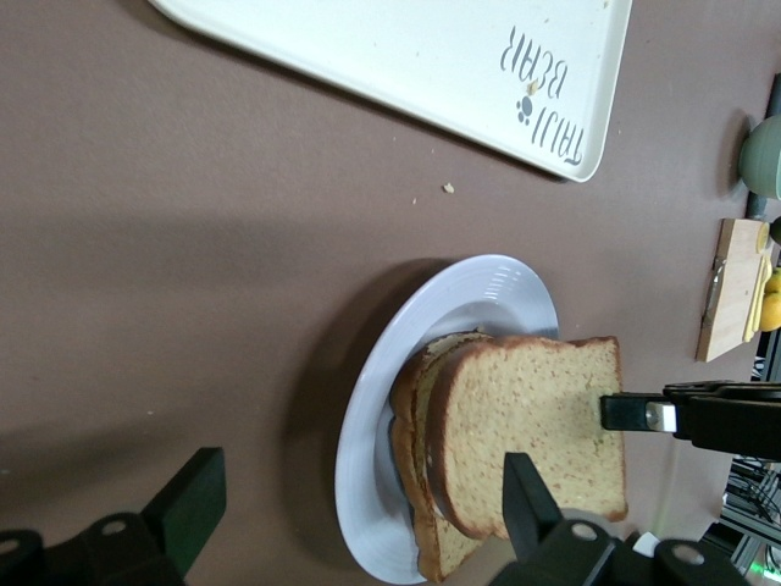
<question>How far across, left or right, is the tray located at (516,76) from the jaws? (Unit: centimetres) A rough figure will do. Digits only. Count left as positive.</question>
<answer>-9</answer>
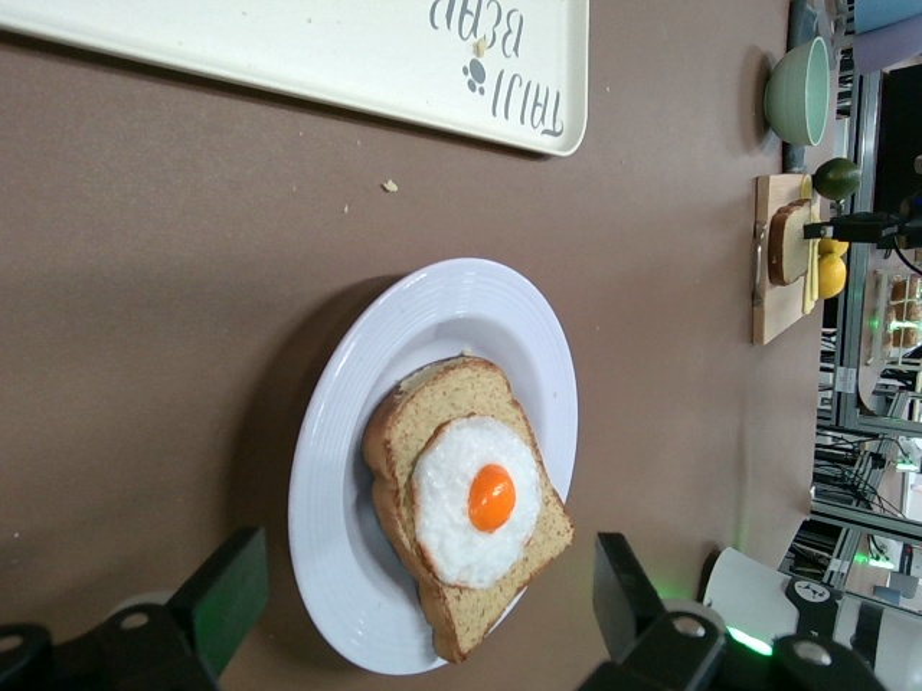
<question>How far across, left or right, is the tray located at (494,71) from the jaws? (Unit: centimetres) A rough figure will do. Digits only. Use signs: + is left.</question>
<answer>-3</answer>
